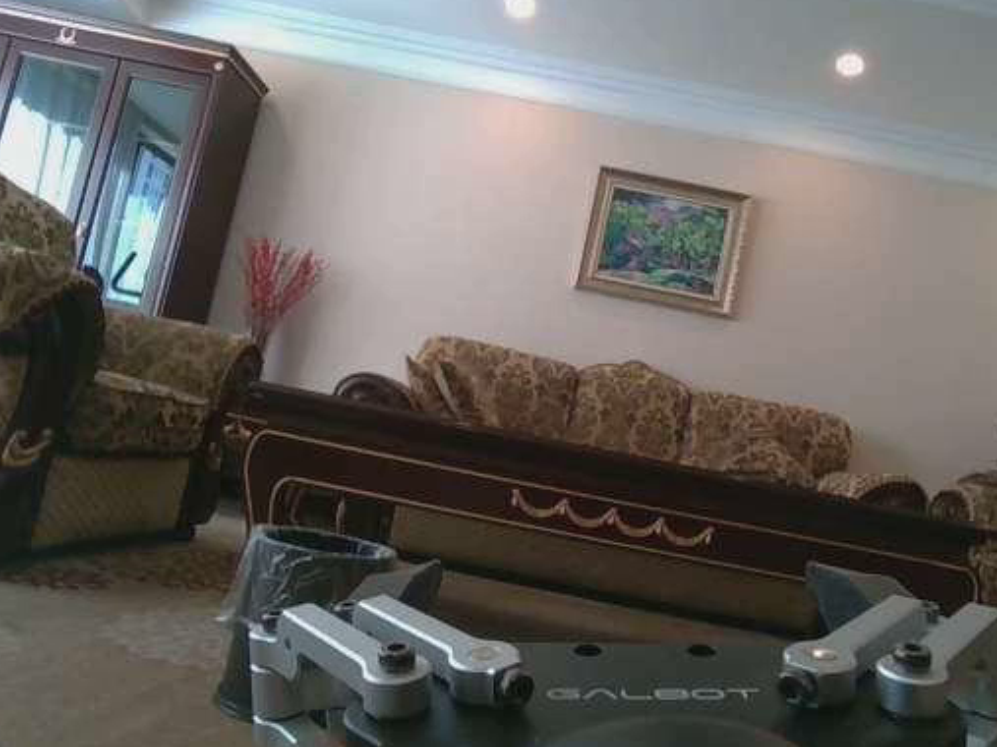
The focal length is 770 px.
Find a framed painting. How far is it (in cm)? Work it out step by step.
Position in the image: (665, 236)
Edge pixels: (589, 226), (740, 256)
Size in the image = sqrt((740 - 589)**2 + (256 - 226)**2) = 154 px
Physical size ~ 77.9 cm
Depth = focal length * physical size / size in the image = 770 * 77.9 / 154 = 389.5 cm
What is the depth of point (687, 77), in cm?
392.9
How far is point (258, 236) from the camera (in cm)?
391.9
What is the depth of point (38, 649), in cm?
123.5
